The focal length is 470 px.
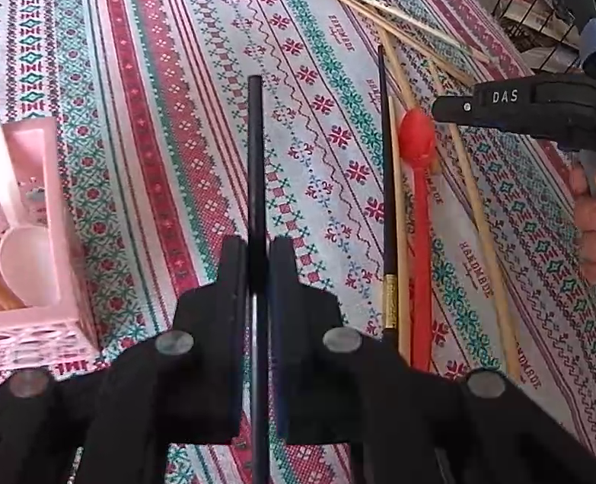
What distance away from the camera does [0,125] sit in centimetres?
13.6

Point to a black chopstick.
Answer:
[255,186]

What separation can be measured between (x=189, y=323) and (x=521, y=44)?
2.086 ft

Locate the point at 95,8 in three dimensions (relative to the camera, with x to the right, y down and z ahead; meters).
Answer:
(-0.152, -0.170, 0.295)

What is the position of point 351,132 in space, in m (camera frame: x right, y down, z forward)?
(0.037, -0.074, 0.314)

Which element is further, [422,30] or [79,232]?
[422,30]

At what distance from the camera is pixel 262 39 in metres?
0.327

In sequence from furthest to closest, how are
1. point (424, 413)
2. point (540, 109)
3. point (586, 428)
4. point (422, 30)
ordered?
1. point (422, 30)
2. point (586, 428)
3. point (540, 109)
4. point (424, 413)

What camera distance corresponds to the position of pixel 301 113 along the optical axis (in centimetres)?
30.9

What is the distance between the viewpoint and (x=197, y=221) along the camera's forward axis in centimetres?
25.9

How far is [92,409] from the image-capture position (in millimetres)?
72

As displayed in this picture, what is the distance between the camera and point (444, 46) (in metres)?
0.384

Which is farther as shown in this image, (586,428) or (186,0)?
(186,0)

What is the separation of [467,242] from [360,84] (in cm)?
14.2

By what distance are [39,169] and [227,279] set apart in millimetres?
108

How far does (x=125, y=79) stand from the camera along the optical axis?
280 millimetres

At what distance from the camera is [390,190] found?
0.297m

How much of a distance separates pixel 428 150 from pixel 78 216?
22.8 cm
